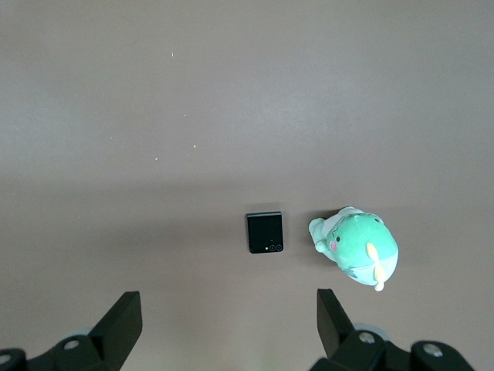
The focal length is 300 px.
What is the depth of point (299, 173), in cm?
60.8
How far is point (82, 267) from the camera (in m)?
0.64
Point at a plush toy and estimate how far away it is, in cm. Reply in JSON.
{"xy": [356, 239], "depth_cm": 44.8}
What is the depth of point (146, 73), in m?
0.58
